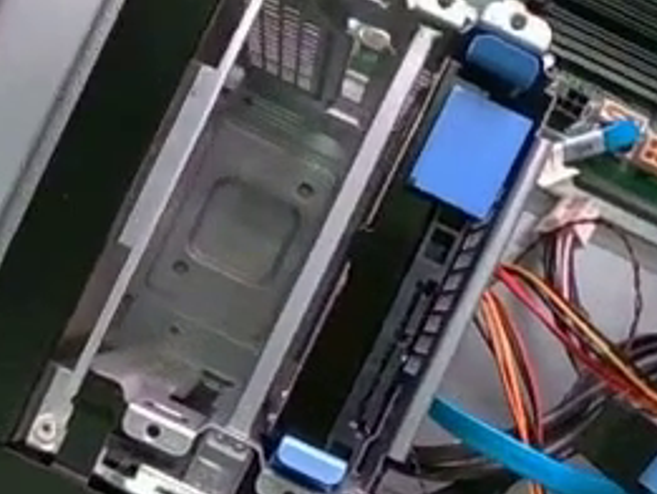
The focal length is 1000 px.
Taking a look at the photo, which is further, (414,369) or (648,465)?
(414,369)

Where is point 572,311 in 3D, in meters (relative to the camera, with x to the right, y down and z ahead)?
(0.079, 0.021, 0.328)

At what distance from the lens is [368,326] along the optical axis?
0.801ft

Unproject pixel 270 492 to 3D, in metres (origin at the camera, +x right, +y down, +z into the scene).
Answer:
(-0.014, 0.059, 0.235)

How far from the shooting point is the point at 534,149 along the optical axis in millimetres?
256

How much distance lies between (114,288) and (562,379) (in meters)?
0.226

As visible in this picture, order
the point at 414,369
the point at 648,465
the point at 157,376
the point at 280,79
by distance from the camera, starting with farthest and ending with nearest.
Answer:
the point at 280,79 → the point at 157,376 → the point at 414,369 → the point at 648,465

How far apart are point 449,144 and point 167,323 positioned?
0.184m

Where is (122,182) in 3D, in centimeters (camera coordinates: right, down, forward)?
(-4.6, -1.4, 22.3)

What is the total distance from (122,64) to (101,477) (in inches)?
3.71

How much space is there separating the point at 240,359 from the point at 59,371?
171 millimetres

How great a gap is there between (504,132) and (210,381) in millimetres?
164

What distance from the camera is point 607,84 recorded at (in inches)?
15.36

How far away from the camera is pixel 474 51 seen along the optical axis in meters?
0.241

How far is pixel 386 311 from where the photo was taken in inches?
9.63

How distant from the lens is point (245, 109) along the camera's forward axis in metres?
0.400

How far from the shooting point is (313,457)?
23.2 cm

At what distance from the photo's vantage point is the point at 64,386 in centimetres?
22.5

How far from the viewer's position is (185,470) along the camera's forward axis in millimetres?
236

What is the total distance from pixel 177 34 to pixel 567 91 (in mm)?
199

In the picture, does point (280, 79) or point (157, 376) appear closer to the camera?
point (157, 376)

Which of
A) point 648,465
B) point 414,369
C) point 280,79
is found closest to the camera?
point 648,465
